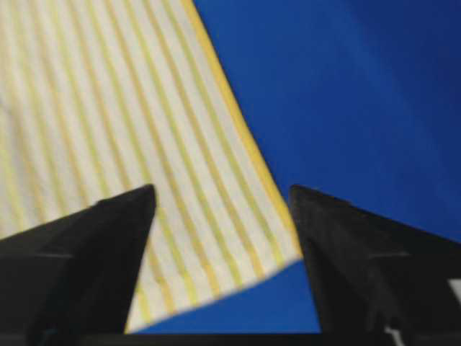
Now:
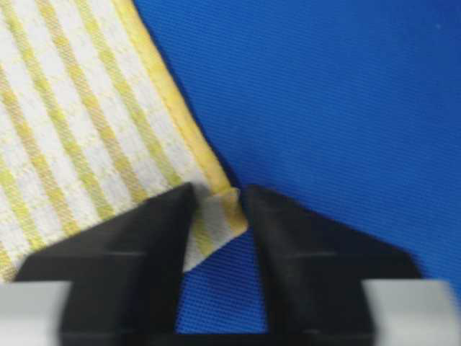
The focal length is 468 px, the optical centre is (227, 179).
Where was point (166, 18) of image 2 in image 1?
[263, 127]
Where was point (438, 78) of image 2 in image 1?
[433, 173]
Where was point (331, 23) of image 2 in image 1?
[365, 136]
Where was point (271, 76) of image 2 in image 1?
[327, 165]
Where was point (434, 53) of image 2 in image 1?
[431, 158]
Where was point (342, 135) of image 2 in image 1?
[371, 204]
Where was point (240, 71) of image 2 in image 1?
[307, 161]
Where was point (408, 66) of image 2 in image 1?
[414, 165]
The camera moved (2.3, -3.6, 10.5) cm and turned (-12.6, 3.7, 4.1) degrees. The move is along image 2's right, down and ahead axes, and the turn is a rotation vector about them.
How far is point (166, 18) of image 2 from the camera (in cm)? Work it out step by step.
In image 1: (263, 127)
Lens distortion: small
Without the rotation = (263, 127) rotated by (12.6, -3.7, -4.1) degrees = (226, 17)
Parallax in x = 226 − 166 = 60 px
Pixels from centre = 226 − 227 = -1 px
Depth = (focal length × move right − pixels from centre × move ahead) ÷ parallax = (468 × 2.3 − (-1) × 10.5) ÷ 60 = (1076.4 − (-10.5)) ÷ 60 = 1086.9 ÷ 60 = 18.1 cm
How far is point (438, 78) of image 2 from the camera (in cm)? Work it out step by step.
In image 1: (433, 173)
Lens distortion: small
Without the rotation = (433, 173) rotated by (12.6, -3.7, -4.1) degrees = (399, 56)
Parallax in x = 399 − 438 = -39 px
Pixels from centre = 399 − 227 = 172 px
Depth = (focal length × move right − pixels from centre × move ahead) ÷ parallax = (468 × 2.3 − 172 × 10.5) ÷ (-39) = (1076.4 − 1806) ÷ (-39) = -729.6 ÷ (-39) = 18.7 cm
